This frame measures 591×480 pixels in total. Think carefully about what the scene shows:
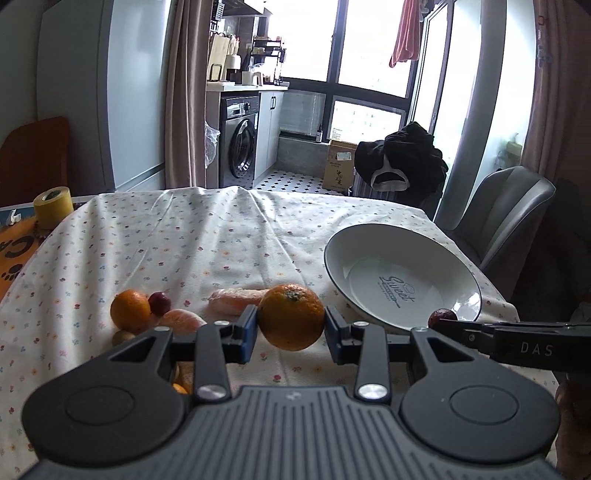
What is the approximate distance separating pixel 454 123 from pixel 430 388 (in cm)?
178.9

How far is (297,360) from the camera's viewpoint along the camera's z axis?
23.5 cm

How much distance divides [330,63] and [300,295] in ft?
9.412

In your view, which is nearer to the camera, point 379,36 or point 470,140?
point 470,140

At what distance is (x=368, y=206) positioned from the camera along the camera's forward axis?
1.799ft

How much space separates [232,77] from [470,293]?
6.716 ft

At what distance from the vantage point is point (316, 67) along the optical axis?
7.838ft

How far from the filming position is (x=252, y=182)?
2247mm

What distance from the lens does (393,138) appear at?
117.6 centimetres

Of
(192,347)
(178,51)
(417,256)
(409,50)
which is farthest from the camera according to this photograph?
(409,50)

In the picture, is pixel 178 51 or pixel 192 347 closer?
pixel 192 347

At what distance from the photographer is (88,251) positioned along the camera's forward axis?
0.314 meters

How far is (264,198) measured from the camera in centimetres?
50.9

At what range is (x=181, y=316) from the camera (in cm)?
23.6

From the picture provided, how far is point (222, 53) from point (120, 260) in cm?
163.1

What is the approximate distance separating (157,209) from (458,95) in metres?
1.725

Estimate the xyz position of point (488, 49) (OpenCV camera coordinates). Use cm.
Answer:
(90.3, -90.7, 76.2)

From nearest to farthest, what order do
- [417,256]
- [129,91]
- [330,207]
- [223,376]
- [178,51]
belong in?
[223,376] < [417,256] < [330,207] < [129,91] < [178,51]

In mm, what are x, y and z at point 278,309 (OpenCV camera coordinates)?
(-7, 32, 137)

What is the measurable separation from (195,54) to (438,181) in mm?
1247

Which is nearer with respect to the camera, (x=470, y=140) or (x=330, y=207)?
(x=330, y=207)

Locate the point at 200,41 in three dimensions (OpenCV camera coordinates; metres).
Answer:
(-0.417, -0.924, 0.935)

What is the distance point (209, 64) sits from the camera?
4.356 feet
